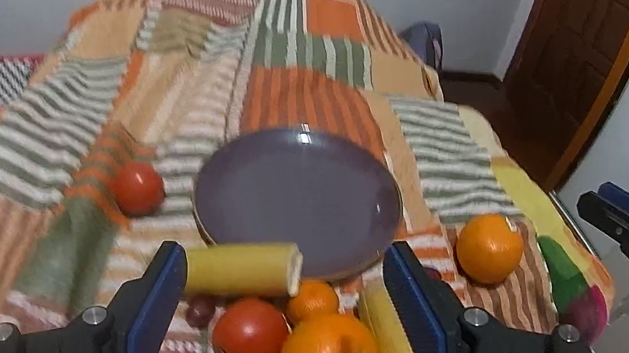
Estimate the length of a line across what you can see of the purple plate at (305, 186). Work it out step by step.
Real span: about 18.7 cm
Edges: (206, 163), (394, 234)
Span in the image = sqrt((394 - 206)^2 + (234 - 163)^2) = 201 px
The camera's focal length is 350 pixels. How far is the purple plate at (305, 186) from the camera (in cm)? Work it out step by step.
Depth = focal length * real span / span in the image = 350 * 18.7 / 201 = 32.6 cm
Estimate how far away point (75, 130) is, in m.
0.349
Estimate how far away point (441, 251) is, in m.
0.288
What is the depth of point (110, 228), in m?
0.274
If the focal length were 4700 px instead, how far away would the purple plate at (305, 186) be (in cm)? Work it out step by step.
Depth = focal length * real span / span in the image = 4700 * 18.7 / 201 = 437.3 cm
